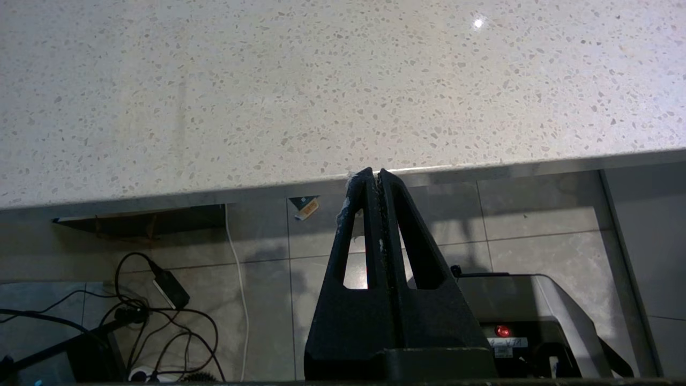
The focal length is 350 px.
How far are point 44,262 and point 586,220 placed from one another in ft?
4.926

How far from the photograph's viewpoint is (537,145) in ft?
0.797

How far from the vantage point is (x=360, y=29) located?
0.266 m

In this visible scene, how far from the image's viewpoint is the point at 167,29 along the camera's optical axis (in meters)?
0.269

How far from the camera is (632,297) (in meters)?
1.005

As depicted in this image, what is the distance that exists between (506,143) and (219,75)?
21.4 centimetres

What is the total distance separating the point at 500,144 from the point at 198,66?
229 mm

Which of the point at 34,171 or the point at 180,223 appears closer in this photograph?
the point at 34,171

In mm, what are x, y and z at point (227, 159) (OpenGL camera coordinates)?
(-81, 27, -243)

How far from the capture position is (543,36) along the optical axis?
26.3 centimetres

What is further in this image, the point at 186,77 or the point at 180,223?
the point at 180,223

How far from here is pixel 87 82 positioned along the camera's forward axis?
0.852 ft

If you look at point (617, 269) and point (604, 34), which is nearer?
point (604, 34)

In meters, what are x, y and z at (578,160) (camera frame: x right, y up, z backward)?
(0.167, 0.026, -0.246)

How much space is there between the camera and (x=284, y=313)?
102.1cm

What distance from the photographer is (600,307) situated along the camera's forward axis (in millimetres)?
997

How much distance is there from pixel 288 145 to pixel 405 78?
0.326 feet

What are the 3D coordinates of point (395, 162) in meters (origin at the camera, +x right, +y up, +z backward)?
(0.036, 0.024, -0.241)

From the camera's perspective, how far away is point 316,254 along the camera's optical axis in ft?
3.479

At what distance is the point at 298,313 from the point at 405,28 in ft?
2.974

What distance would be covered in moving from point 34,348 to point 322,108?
124.7cm
